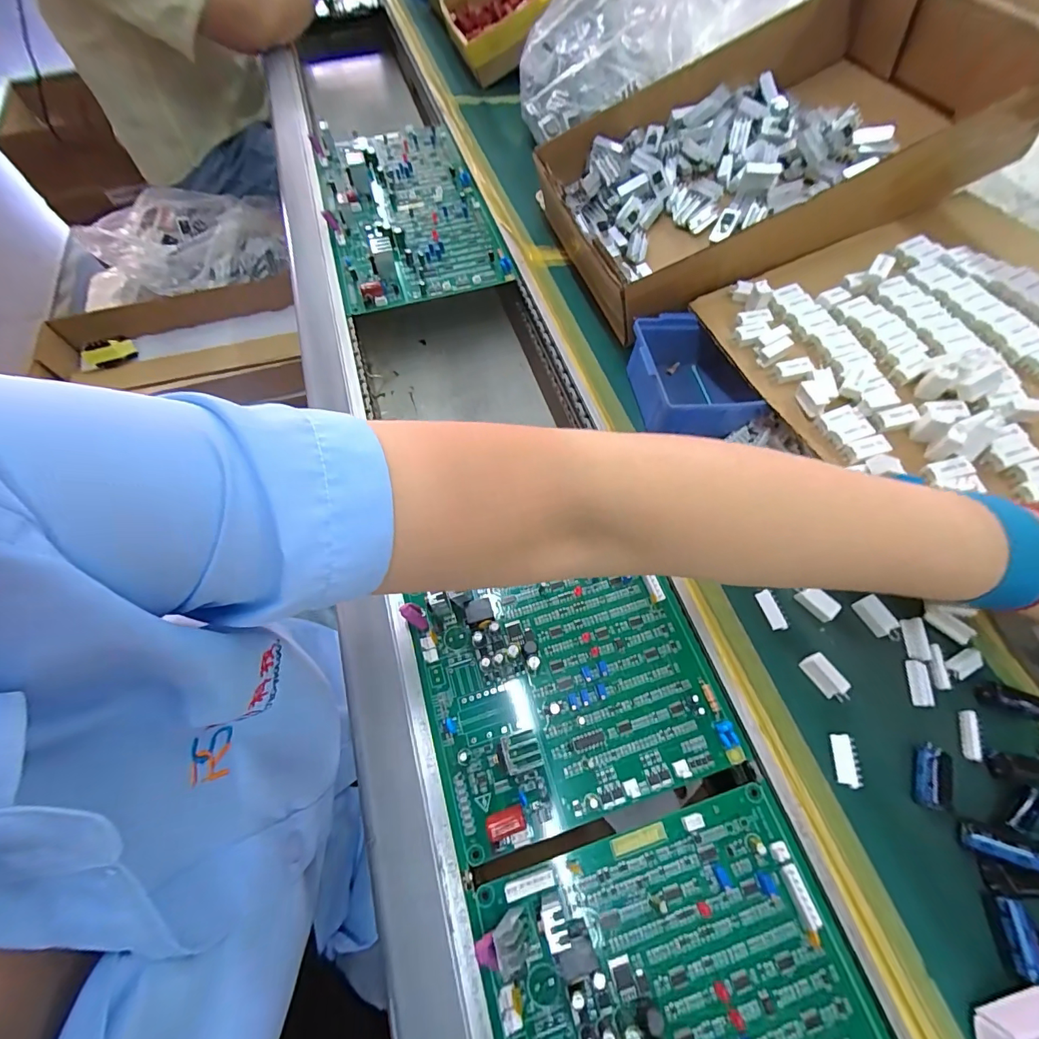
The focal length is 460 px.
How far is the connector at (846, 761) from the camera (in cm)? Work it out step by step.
Edge pixels: (842, 733), (851, 790)
True span ≈ 3.4 cm
Apparent span = √((851 − 842)² + (790 − 733)²) = 58 px
Distance from the camera = focal length × true span ÷ apparent span = 460 × 3.4 ÷ 58 = 27.0 cm
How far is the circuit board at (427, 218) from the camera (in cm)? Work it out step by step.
Edge pixels: (322, 122), (364, 313)
True span ≈ 24.1 cm
Apparent span = √((364 − 322)² + (313 − 122)²) = 196 px
Distance from the camera = focal length × true span ÷ apparent span = 460 × 24.1 ÷ 196 = 56.6 cm
